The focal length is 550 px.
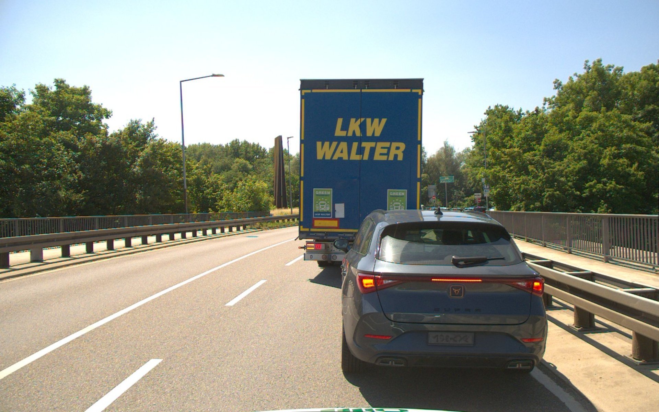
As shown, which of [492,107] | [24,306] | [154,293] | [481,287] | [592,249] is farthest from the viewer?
[492,107]

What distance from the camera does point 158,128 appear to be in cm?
3572

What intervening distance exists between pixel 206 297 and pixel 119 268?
5390 mm

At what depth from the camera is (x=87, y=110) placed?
3401 centimetres

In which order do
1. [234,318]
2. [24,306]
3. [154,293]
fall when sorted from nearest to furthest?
[234,318] → [24,306] → [154,293]

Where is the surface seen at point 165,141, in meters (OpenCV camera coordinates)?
(-10.08, -3.48, 32.98)

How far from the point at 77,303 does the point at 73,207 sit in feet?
81.1

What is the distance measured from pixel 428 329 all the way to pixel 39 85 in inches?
1357

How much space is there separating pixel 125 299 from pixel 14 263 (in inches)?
252

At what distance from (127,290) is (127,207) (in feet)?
89.3

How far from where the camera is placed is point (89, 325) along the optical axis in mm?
6950

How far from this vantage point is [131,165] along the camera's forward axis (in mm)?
35103

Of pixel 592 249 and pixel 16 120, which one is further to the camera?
pixel 16 120

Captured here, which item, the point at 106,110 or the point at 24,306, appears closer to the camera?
the point at 24,306

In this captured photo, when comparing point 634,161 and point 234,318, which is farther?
point 634,161

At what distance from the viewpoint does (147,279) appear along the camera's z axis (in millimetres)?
11303

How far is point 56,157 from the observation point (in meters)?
29.9

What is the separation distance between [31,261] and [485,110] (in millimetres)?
63936

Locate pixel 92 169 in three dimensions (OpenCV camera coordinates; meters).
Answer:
(-13.00, -1.72, 29.78)

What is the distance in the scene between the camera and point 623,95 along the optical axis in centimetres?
6045

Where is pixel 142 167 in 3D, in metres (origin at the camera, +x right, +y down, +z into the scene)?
(-11.08, -1.96, 31.90)

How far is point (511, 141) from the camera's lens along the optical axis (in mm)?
52044

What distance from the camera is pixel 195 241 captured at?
77.0 feet
